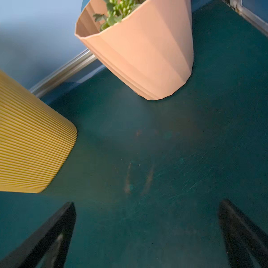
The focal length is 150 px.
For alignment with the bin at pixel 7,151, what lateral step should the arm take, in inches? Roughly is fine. left 10 inches
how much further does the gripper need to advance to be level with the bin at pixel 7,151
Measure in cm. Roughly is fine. around 18 centimetres
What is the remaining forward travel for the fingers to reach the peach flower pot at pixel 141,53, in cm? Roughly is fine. around 18 centimetres
